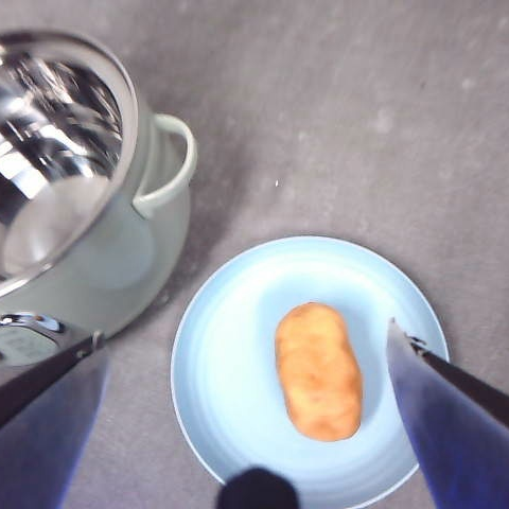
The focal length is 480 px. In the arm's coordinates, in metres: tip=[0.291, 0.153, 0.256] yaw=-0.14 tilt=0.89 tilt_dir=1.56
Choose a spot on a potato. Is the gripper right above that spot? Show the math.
Potato: pixel (318, 369)
Going straight down, the gripper lands at: (298, 451)
Offset right in the image ≈ 0.018 m
Offset up in the image ≈ 0.043 m
Image right, in the arm's axes = (cos(yaw), sin(yaw)) = (cos(-0.14), sin(-0.14)) = (0.990, -0.140)
Image up, in the arm's axes = (-sin(yaw), cos(yaw)) = (0.140, 0.990)
Move = offset right · image right + offset up · image up = 0.018 · (0.990, -0.140) + 0.043 · (0.140, 0.990) = (0.024, 0.040) m
Goal = tip + move = (0.291, 0.153) + (0.024, 0.040) = (0.315, 0.193) m
Distance to move = √(0.024² + 0.040²) = 0.047 m
Lined up (within 0.02 m)? 0.047 ≥ 0.02, so no
